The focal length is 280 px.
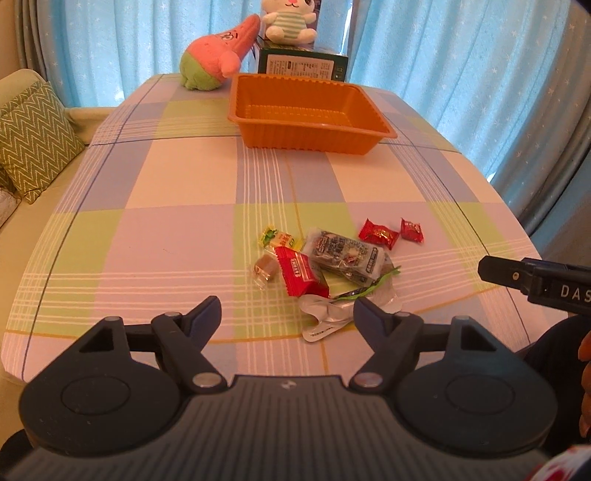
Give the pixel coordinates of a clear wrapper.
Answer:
(325, 318)

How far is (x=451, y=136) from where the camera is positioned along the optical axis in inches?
36.95

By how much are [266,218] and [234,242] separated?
0.053 metres

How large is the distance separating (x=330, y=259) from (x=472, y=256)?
0.763ft

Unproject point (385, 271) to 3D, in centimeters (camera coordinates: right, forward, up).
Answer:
(9.9, 26.9, -3.9)

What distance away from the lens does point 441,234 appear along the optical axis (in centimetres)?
35.5

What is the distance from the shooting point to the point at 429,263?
1.028 ft

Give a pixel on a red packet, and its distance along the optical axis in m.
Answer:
(301,272), 0.232 m

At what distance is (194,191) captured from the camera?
345mm

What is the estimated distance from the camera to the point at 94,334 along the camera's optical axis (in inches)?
2.84

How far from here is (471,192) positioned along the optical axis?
1.466ft

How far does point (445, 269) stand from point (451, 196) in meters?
0.183

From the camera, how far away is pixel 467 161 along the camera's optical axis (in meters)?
0.538

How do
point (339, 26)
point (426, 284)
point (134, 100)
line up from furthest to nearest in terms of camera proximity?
point (339, 26) > point (134, 100) > point (426, 284)

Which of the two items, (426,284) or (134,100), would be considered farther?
(134,100)

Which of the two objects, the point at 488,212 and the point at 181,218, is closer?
the point at 181,218

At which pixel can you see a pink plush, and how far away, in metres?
(218, 51), 0.522 metres

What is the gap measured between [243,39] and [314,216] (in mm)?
520

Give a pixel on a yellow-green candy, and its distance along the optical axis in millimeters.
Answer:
[277, 238], 293 millimeters

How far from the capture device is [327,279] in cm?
28.0

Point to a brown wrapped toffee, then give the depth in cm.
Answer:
(266, 268), 26.7 cm

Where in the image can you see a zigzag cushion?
[33, 133]

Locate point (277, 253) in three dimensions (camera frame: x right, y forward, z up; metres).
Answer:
(-0.009, 0.243, -0.017)
